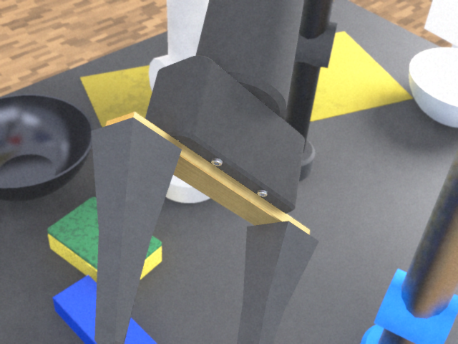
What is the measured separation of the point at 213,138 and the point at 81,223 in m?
0.468

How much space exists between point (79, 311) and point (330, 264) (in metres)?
0.289

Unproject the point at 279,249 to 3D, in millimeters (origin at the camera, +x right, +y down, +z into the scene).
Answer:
(25, 38, 315)

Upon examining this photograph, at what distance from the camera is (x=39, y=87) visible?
94.9 centimetres

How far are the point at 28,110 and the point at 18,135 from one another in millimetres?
36

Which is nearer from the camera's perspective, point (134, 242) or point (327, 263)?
point (134, 242)

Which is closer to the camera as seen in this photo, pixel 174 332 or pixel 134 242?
pixel 134 242

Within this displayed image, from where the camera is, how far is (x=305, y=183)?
2.745ft

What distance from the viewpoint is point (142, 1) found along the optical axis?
121.76 inches

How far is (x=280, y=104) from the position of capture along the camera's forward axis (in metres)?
0.316

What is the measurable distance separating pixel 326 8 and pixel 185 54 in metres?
0.158

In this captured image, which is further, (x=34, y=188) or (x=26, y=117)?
(x=26, y=117)

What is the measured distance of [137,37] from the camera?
2.848m

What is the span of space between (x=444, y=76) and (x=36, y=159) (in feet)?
2.073

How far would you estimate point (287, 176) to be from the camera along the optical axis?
31.8 cm

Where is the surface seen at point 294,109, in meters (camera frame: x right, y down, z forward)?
(0.079, -0.076, 0.768)

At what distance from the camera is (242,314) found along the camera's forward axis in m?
0.312

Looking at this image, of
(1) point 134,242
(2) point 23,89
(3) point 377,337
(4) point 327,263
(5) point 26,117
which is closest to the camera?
(1) point 134,242

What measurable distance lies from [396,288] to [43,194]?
41.5cm

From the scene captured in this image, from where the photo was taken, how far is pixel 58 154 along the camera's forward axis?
83.3 cm

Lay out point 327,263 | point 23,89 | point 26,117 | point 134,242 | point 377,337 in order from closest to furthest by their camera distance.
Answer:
point 134,242 < point 377,337 < point 327,263 < point 26,117 < point 23,89

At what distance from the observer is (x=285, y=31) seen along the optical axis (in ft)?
1.059

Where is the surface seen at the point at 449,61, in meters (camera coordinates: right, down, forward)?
(0.348, -0.174, 1.000)
